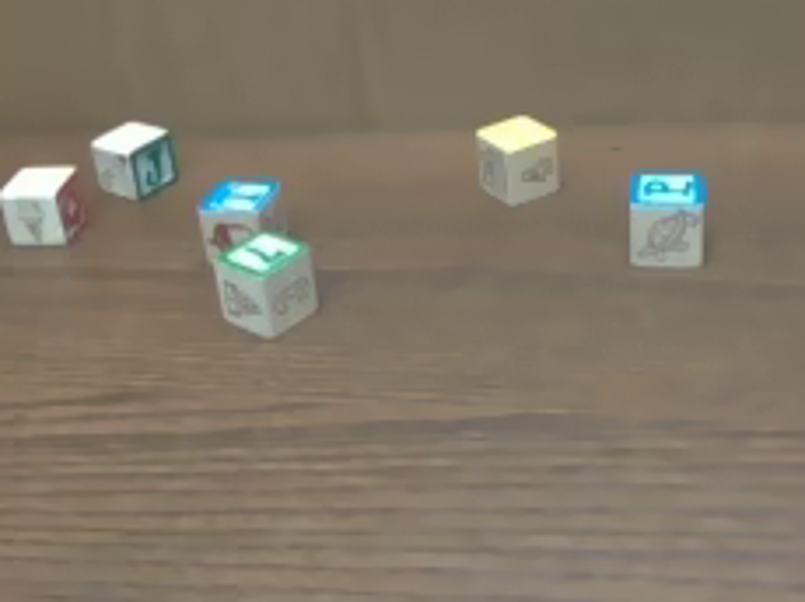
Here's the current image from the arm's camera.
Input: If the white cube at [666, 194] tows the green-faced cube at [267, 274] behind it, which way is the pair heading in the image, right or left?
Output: right
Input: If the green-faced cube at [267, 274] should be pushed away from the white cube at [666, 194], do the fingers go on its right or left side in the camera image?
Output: right
